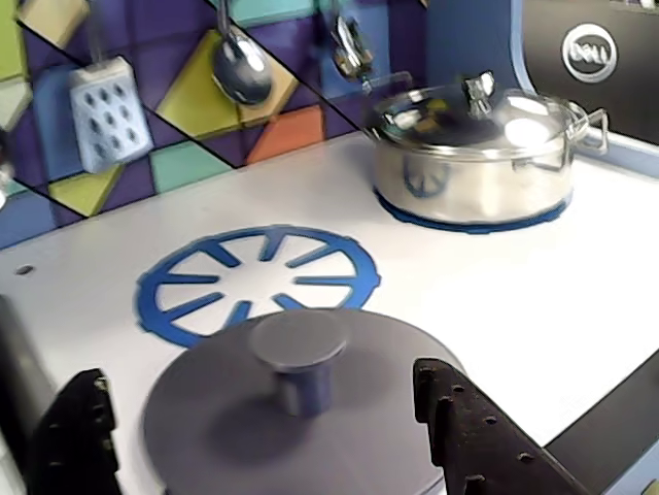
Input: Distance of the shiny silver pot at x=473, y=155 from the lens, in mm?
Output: 295 mm
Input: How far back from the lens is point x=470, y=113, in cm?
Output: 32.1 cm
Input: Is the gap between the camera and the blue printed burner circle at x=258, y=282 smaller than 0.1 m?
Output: no
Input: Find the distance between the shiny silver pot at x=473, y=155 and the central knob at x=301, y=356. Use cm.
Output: 14.7 cm
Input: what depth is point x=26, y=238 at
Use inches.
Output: 13.5 in
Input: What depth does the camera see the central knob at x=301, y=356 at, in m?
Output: 0.184 m
